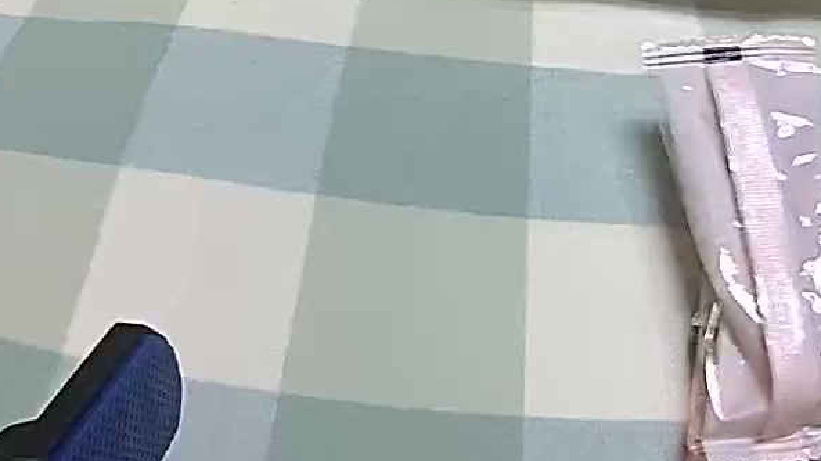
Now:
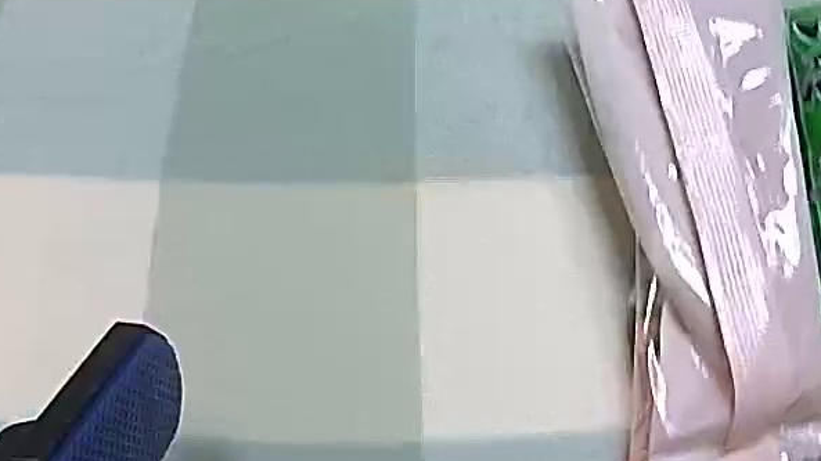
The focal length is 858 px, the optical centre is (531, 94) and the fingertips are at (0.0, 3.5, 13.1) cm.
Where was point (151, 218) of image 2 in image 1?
[305, 227]
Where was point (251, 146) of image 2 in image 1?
[391, 177]
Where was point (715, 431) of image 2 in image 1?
[755, 421]
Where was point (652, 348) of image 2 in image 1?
[710, 355]
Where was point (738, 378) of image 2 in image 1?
[776, 381]
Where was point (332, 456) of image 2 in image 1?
[448, 422]
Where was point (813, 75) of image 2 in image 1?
out of view
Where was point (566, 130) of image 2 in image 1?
[651, 190]
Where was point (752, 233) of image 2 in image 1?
[794, 273]
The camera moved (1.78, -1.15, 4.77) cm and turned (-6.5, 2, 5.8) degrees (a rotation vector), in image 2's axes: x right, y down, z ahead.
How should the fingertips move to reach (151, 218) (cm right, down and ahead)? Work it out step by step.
Same point in image 1: (305, 227)
Lens distortion: too large to triangulate
Estimated depth ≈ 17.1 cm
Right of the camera ≈ -8.2 cm
Down from the camera ≈ 2.7 cm
Offset = (right, down, depth) - fingertips = (-8.2, 2.7, 17.1) - (0.0, 3.5, 13.1) = (-8.2, -0.8, 4.0) cm
Between the fingers? no
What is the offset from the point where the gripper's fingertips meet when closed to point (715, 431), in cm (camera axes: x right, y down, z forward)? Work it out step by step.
Same point in image 1: (755, 421)
Lens distortion: large, but it mostly cancels out here
Without the rotation = (755, 421) rotated by (6.5, -2, -5.8) degrees = (742, 290)
Shift in y = 290 - 431 = -141 px
Pixels from centre = 290 - 94 = 196 px
Depth = (focal length · move down - pixels from centre · move ahead) / shift = (858 · (-1.15) - 196 · 4.77) / (-141) = (-986.7 - 934.92) / (-141) = -1921.62 / (-141) = 13.6 cm
Right of the camera ≈ 3.1 cm
Down from the camera ≈ 5.7 cm
Offset = (right, down, depth) - fingertips = (3.1, 5.7, 13.6) - (0.0, 3.5, 13.1) = (3.1, 2.2, 0.5) cm
Between the fingers? no
